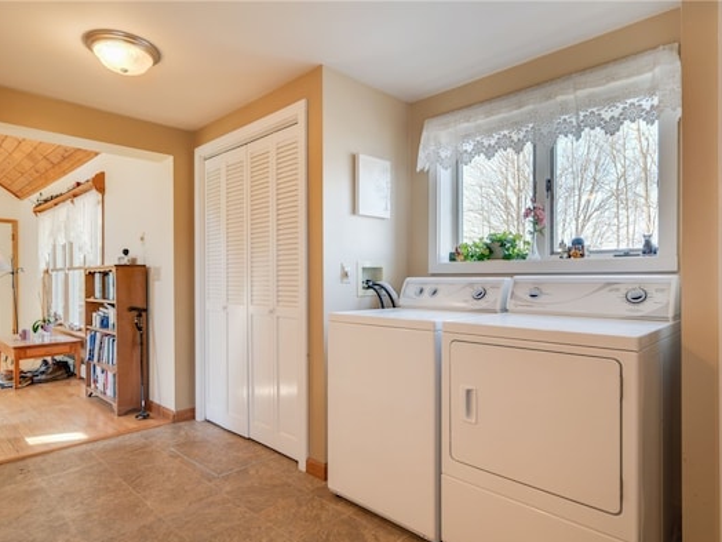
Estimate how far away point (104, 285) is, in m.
4.096
